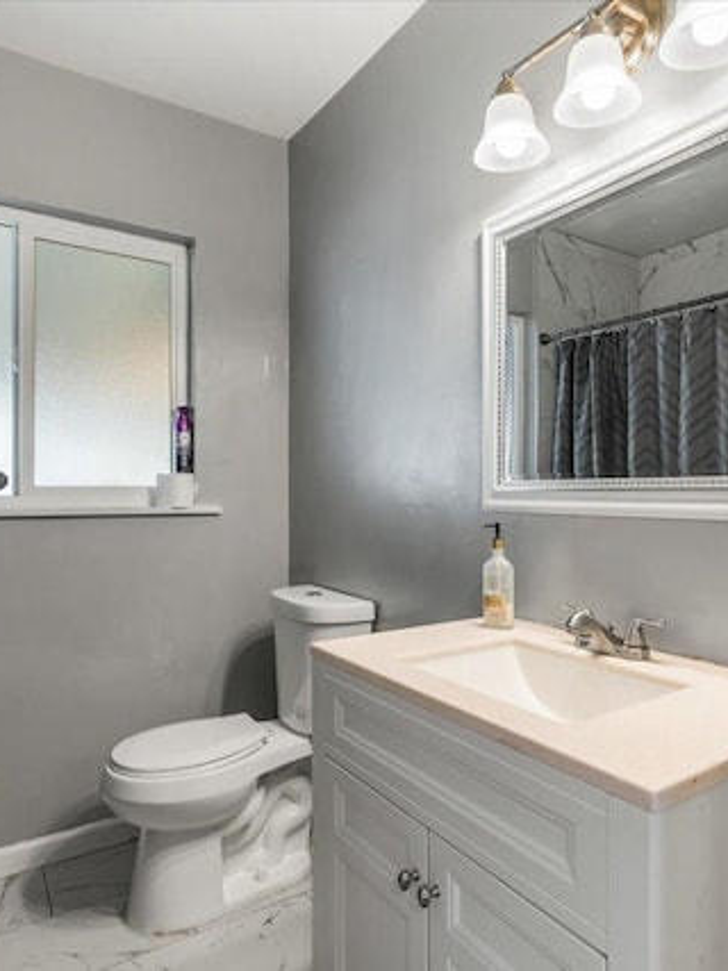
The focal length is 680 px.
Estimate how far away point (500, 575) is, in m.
1.48
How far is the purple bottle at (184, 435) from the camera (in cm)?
223.6
